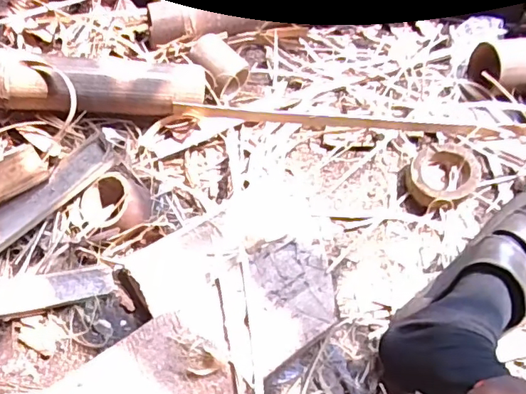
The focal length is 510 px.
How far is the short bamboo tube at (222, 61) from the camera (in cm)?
78.5
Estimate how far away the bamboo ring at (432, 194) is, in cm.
70.3
